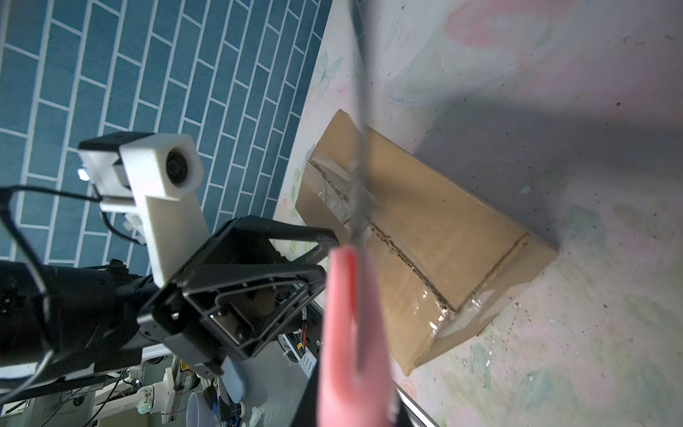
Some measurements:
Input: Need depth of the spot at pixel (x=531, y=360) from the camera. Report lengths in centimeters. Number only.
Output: 26.4
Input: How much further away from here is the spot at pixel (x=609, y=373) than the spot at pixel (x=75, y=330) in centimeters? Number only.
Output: 8.6
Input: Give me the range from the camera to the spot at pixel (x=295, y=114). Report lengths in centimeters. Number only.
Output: 72.9
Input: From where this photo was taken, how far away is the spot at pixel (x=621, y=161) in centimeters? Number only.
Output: 23.8
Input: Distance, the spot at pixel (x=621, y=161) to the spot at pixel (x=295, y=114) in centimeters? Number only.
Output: 69.9
